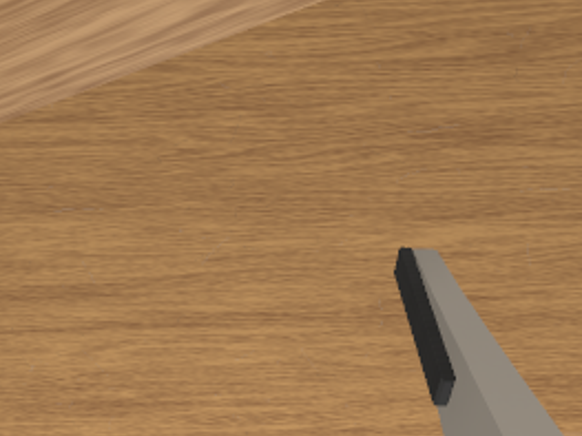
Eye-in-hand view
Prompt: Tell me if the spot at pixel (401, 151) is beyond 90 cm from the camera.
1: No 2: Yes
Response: 1

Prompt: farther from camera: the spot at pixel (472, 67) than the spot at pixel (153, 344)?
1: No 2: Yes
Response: 1

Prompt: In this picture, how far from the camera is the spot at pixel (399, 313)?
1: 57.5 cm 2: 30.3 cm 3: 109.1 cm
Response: 1

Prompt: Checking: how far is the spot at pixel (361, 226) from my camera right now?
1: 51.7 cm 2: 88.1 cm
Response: 1

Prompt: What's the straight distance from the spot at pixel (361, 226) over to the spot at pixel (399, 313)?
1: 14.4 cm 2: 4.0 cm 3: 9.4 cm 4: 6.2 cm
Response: 3

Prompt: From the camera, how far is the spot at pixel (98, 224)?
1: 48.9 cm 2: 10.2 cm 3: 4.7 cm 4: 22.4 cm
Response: 1

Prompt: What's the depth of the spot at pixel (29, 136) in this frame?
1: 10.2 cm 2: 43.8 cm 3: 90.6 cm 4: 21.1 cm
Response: 2

